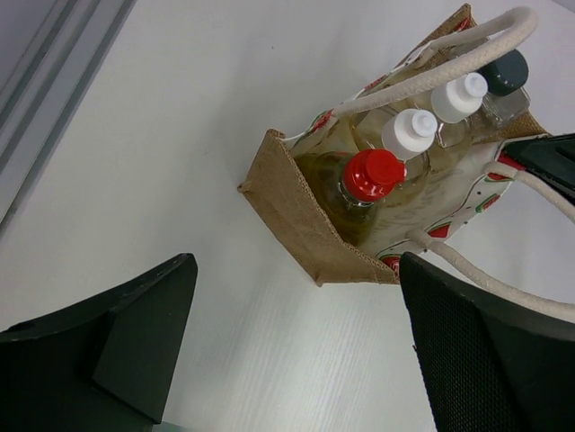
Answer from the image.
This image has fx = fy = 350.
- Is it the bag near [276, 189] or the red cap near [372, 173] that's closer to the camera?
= red cap
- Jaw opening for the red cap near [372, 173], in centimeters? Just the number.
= 3.3
